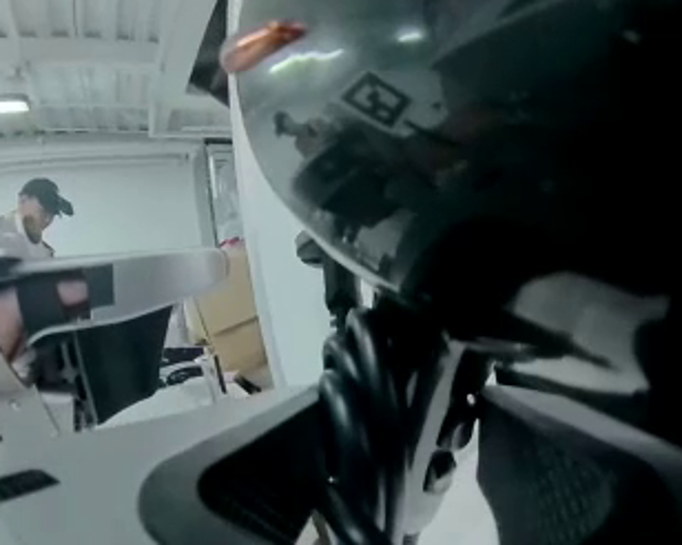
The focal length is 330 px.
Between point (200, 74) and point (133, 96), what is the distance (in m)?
0.896

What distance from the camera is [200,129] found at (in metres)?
3.038

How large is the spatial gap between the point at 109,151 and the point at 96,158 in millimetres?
233

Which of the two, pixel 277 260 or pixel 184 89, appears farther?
pixel 184 89

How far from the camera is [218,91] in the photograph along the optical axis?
248.9 centimetres

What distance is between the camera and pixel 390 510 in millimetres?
90

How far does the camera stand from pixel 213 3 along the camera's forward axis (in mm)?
1537

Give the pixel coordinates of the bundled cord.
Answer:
(364, 468)

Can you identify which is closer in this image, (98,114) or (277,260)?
(277,260)

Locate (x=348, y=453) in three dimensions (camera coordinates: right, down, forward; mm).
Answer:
(1, 48, 87)

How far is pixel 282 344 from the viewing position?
519mm

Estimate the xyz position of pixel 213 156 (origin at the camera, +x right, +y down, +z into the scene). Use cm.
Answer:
(-82.9, -71.2, 203.0)

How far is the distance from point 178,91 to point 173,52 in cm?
51.6

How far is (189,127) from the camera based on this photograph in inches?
118.44

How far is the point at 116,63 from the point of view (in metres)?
1.912

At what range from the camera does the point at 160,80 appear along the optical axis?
218.9 centimetres

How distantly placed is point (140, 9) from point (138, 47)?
0.341 meters
